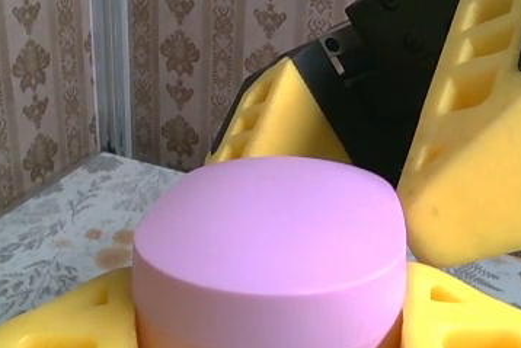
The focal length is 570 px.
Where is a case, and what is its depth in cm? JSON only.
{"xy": [269, 296], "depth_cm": 6.4}
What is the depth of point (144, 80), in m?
0.898
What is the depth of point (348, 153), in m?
0.185
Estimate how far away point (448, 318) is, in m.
0.072
